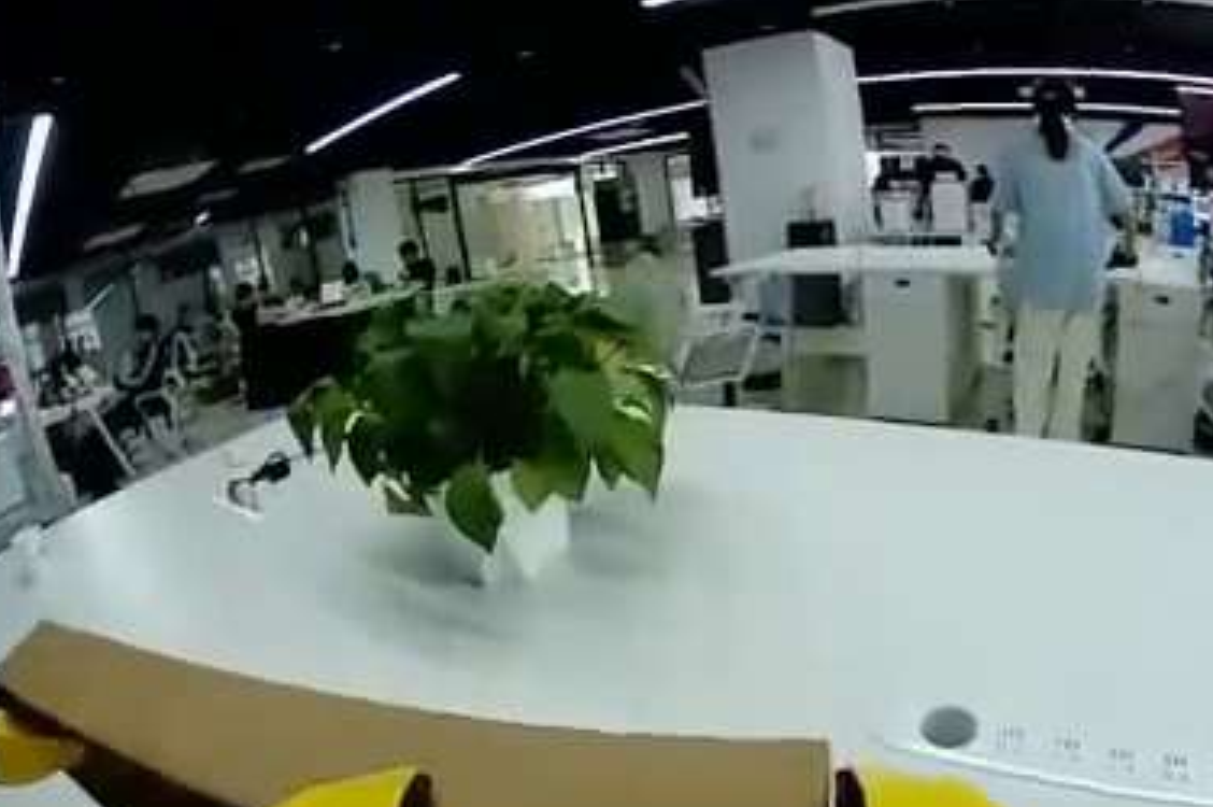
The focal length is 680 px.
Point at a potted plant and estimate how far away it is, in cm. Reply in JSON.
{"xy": [485, 411], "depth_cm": 56.7}
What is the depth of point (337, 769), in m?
0.126
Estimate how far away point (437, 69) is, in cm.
451.6
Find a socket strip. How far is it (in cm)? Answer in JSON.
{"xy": [1117, 766], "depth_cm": 32.6}
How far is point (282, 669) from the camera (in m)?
0.579
